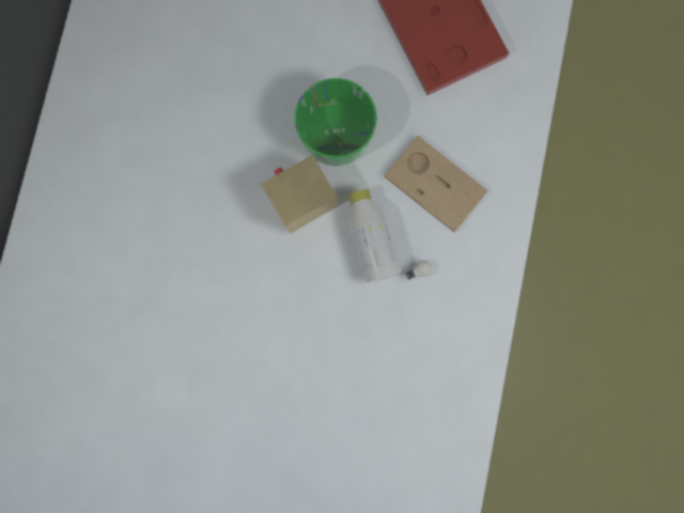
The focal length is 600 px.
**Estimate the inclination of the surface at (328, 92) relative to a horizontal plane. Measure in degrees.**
84

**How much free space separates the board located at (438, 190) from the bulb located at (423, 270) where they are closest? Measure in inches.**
2

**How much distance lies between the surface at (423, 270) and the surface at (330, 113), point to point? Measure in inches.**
10

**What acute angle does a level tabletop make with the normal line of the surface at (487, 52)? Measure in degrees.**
90

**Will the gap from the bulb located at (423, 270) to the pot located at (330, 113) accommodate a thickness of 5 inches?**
Yes

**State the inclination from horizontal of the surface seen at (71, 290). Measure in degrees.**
0

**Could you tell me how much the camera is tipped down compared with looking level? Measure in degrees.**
84

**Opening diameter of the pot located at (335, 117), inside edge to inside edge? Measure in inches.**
4

